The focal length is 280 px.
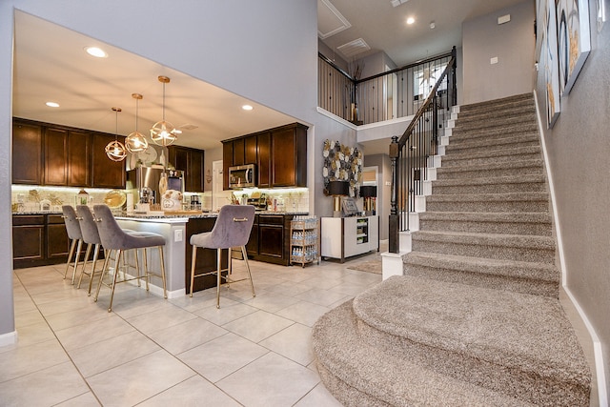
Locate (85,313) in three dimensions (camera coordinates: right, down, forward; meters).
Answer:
(-2.12, 1.06, 2.66)

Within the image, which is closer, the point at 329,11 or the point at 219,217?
the point at 219,217

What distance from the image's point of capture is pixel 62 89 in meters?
3.65

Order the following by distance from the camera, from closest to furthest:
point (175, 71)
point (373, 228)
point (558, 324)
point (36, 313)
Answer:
point (558, 324)
point (36, 313)
point (175, 71)
point (373, 228)

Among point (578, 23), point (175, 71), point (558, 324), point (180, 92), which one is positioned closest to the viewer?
point (578, 23)

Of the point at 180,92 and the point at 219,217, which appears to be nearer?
the point at 219,217

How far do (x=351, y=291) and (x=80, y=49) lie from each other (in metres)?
3.83

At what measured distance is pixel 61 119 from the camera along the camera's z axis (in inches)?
195

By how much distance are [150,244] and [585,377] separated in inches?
131

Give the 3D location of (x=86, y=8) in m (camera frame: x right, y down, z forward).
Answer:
(-2.01, -1.80, 2.54)

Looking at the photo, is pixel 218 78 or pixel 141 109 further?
pixel 141 109

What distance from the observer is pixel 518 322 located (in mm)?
1567

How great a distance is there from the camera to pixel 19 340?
2094 millimetres

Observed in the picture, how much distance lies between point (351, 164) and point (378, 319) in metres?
4.75

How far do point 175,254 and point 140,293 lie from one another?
28.1 inches

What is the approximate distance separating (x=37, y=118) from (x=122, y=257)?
3.28 meters

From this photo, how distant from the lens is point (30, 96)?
12.7ft

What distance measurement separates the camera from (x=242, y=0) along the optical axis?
3.87m

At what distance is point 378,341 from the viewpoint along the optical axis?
1.67 meters

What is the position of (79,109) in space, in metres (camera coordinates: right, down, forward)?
(-3.60, -1.51, 4.41)

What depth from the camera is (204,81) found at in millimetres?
3467

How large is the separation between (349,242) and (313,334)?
3.30m

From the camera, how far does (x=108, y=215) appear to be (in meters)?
2.69
